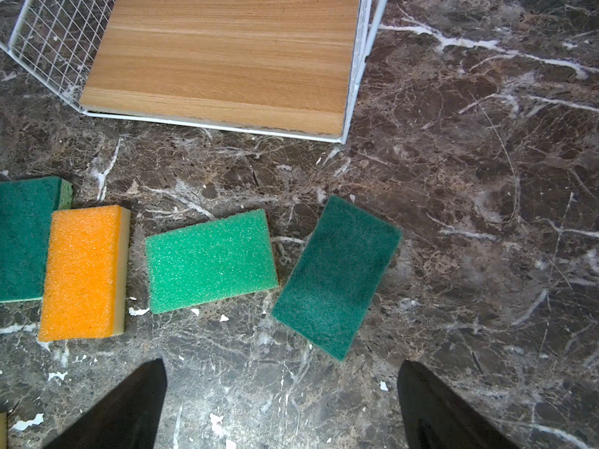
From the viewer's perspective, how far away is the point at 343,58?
0.896 feet

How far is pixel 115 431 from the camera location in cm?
6.2

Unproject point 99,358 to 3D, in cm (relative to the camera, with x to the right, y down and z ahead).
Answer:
(-19.3, 12.0, 22.3)

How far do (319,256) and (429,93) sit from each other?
20.2cm

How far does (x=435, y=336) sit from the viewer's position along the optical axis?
0.742 ft

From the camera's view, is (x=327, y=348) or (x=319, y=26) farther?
(x=319, y=26)

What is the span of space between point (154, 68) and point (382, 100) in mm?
253

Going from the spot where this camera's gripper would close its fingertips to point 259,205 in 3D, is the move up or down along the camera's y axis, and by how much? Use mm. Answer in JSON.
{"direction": "up", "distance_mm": 71}

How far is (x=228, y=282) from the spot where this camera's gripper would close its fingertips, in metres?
0.138

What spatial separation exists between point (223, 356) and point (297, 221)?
0.136 meters

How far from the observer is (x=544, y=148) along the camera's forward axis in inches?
10.34

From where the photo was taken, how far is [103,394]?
0.216m

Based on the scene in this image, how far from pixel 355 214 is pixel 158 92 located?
0.243 metres

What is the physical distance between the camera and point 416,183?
0.257m

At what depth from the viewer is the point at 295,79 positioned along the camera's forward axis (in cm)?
26.9

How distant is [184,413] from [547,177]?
0.390m

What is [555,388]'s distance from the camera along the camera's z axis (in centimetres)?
21.7

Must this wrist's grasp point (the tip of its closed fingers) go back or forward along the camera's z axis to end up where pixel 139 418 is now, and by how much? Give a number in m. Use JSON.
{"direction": "back", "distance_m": 0.020}

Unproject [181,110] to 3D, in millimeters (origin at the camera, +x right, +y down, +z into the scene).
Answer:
(-127, -113, 263)

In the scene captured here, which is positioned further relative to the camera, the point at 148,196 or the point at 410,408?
the point at 148,196

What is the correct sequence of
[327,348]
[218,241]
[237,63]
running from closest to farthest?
[327,348], [218,241], [237,63]

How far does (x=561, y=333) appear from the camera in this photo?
226 mm

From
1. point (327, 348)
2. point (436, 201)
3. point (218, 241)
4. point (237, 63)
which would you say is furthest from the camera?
point (237, 63)

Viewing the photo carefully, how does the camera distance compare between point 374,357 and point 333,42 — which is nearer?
point 374,357

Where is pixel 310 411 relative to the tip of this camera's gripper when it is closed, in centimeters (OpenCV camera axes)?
(1.7, 9.7, 12.1)

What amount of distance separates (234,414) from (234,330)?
0.066 metres

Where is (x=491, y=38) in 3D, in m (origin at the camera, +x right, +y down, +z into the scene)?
(0.202, -0.184, 0.291)
